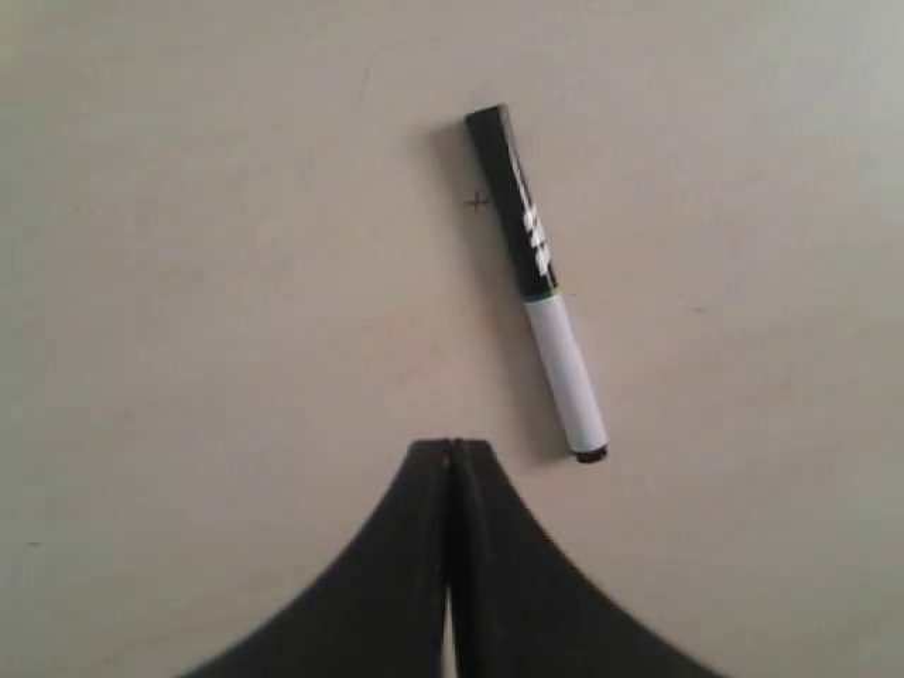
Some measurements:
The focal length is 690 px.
- Find the left/right offset of the marker at (537,280) relative to the tips of the gripper. Use inches.
- right 1.3 inches
- the depth at the marker at (537,280)? Use inches.
- 10.9 inches
